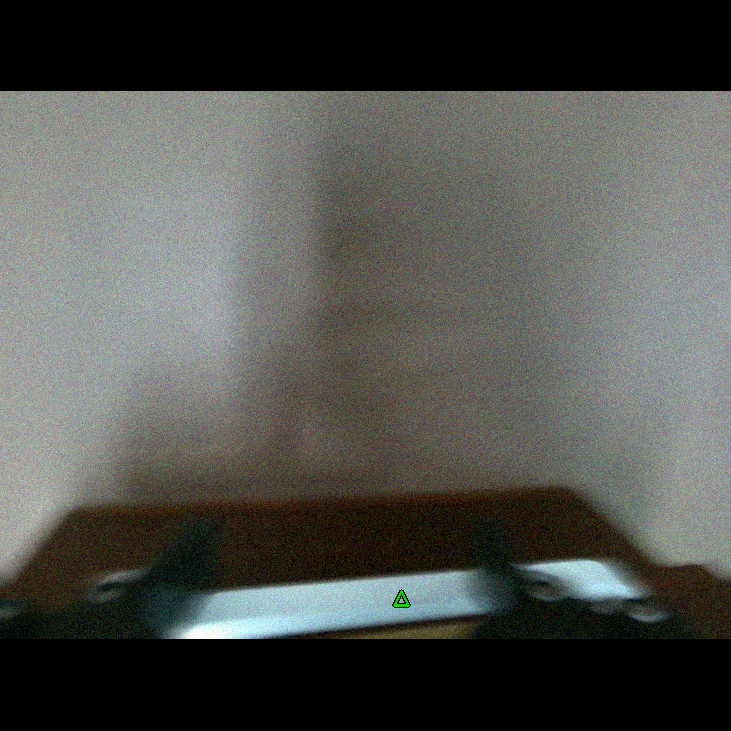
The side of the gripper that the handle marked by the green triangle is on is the right.
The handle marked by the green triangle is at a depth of 0.164 m.
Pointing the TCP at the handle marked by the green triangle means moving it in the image down.
